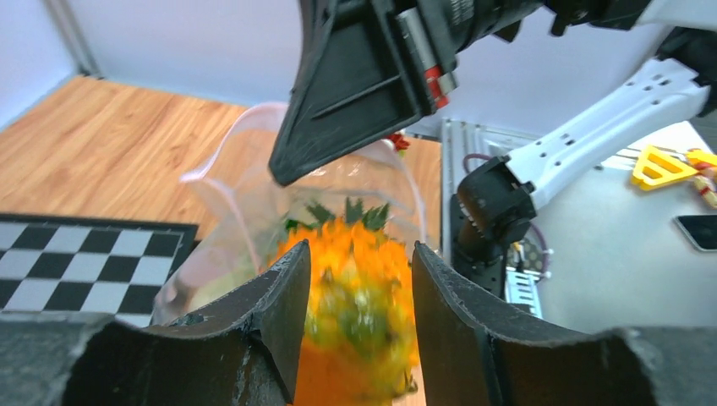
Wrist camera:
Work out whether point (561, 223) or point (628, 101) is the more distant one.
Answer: point (561, 223)
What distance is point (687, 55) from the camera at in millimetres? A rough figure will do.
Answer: 368 millimetres
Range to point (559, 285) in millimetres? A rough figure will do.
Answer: 509 millimetres
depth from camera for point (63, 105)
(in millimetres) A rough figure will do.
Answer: 630 millimetres
